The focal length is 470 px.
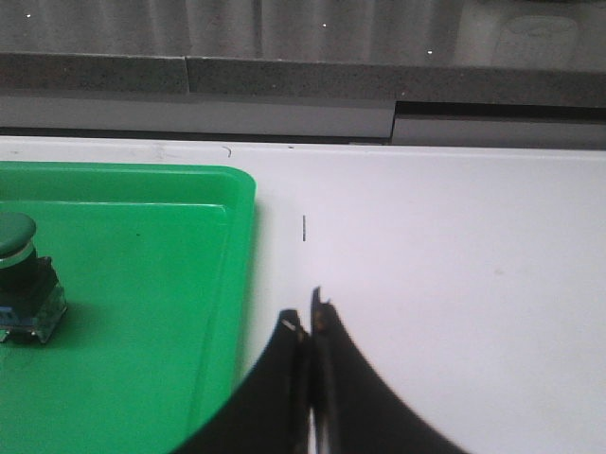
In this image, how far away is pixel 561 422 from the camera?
25.5cm

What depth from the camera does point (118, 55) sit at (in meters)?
0.469

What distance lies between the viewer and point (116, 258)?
0.351 metres

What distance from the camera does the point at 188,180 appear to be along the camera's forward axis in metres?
0.408

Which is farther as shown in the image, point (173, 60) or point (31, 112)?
point (31, 112)

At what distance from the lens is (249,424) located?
0.222ft

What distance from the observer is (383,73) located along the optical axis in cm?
48.1

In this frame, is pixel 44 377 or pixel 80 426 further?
pixel 44 377

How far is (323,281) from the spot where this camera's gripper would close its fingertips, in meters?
0.227

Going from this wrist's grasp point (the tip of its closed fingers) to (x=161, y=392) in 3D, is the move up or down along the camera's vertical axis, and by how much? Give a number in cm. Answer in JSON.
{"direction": "down", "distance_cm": 6.6}

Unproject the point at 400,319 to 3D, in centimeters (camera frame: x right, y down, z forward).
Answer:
(6.7, 6.9, 31.3)

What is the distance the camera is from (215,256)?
0.359 m

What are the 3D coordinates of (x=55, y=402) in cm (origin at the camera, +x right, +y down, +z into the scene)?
(-13.2, 10.0, 25.3)

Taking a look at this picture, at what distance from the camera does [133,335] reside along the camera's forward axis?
0.292 m

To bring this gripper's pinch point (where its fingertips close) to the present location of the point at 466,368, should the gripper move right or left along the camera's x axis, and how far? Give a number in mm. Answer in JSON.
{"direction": "right", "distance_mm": 97}

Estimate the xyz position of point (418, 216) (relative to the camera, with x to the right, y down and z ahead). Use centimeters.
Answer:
(10.6, 0.0, 41.6)

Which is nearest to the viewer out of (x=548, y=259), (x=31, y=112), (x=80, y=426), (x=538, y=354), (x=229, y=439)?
(x=229, y=439)

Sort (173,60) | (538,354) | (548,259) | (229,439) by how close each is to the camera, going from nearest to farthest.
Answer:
(229,439)
(538,354)
(548,259)
(173,60)

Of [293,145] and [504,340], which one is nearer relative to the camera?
[504,340]

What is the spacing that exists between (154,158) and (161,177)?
94 mm

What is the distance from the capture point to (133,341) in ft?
0.944

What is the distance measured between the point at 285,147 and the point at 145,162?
0.150m

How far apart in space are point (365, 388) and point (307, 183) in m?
0.386

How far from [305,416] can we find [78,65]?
0.485 meters

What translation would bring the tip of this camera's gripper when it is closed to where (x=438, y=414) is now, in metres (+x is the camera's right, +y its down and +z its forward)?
(0.073, 0.077, 0.141)

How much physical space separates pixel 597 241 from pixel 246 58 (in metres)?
0.362

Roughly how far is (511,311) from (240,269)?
0.188 meters
